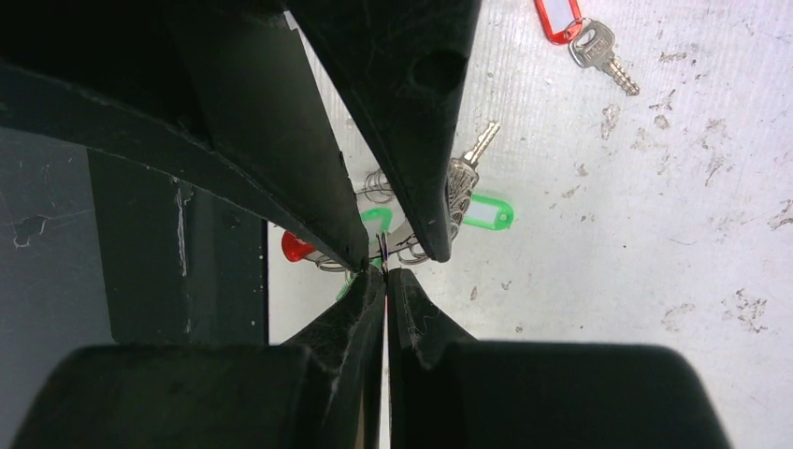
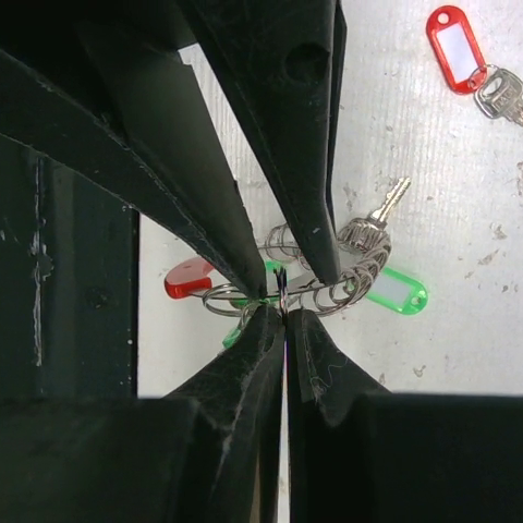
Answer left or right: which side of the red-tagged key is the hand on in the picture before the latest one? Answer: left
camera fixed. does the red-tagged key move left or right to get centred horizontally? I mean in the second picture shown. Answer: left
